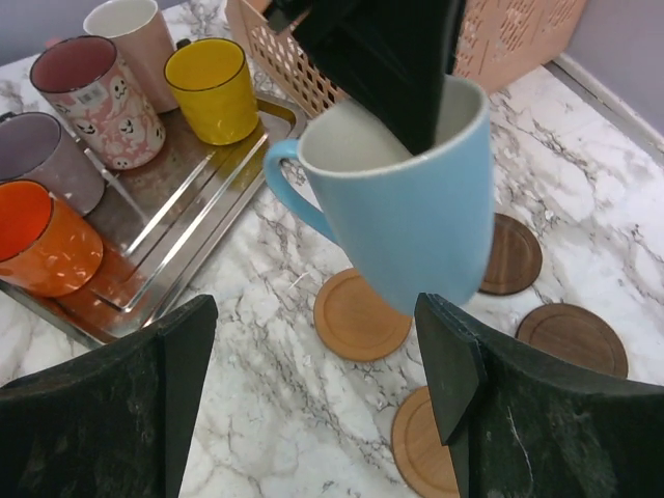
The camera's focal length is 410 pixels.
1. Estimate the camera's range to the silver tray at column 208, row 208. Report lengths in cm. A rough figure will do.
Maybe 45 centimeters.
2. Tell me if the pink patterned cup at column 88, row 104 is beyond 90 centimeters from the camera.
no
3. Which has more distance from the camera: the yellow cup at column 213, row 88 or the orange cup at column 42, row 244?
Looks like the yellow cup.
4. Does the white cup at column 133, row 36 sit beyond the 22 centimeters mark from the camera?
yes
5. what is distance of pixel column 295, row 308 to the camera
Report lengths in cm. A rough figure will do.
The depth is 39 centimeters.
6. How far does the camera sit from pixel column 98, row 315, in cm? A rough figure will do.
It's roughly 40 centimeters from the lens.
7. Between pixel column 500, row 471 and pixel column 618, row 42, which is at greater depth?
Pixel column 618, row 42 is the farther one.
